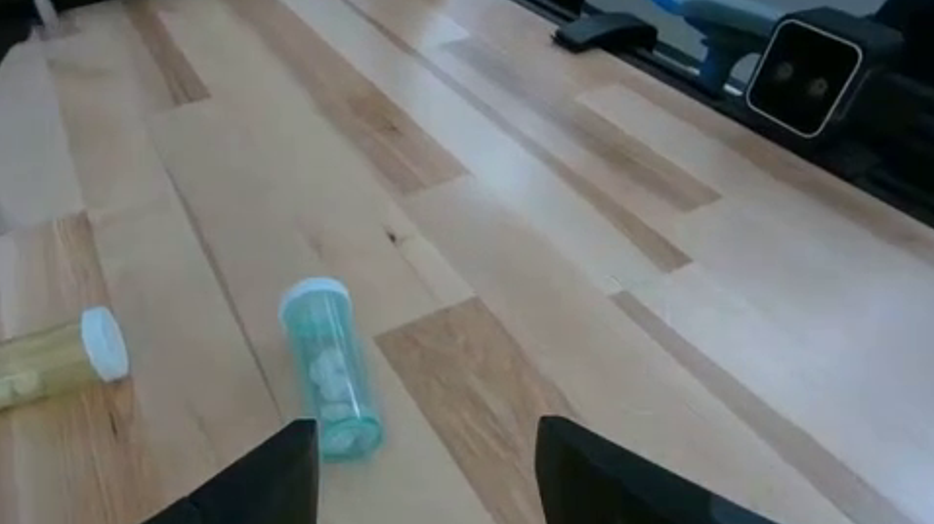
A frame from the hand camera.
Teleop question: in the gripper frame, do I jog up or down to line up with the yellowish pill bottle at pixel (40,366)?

down

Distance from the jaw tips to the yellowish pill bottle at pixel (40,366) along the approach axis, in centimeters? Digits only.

11.3

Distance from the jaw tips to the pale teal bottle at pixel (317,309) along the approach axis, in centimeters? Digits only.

11.6

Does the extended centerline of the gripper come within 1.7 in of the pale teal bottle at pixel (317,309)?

yep

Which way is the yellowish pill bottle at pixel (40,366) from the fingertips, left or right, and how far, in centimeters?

left 13.2

